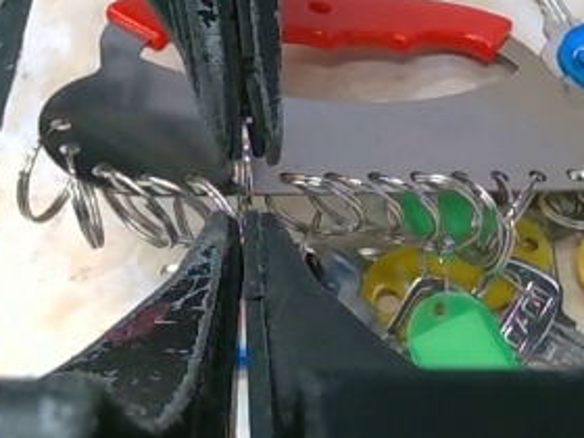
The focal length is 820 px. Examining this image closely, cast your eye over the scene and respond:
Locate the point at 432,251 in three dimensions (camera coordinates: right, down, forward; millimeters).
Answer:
(32, 7, 192)

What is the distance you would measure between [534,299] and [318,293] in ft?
0.372

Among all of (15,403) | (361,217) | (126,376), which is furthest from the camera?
(361,217)

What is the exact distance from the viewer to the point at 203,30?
144 millimetres

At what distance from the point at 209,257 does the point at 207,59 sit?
0.149 feet

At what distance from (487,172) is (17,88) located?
0.140 metres

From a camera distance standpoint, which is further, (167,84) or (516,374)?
(167,84)

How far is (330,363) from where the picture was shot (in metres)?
0.084

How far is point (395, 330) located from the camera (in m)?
0.200

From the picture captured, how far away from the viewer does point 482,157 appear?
0.615ft

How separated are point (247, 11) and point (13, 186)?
4.33 inches

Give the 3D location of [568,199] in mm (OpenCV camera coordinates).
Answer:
(66, -5, 198)

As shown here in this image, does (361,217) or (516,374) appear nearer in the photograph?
(516,374)

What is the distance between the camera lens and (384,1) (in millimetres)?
236

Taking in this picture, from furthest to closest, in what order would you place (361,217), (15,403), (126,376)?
(361,217) → (126,376) → (15,403)

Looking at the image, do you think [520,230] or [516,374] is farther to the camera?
[520,230]

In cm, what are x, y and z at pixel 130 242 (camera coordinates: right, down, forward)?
(-4.3, 0.6, 21.8)

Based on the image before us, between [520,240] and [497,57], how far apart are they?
0.059 meters

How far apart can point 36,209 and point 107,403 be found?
19.8 cm

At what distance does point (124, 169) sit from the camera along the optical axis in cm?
16.3

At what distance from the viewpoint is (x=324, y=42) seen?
23.3 centimetres

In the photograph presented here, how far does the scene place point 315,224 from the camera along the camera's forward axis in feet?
0.578

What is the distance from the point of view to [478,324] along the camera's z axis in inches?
7.80
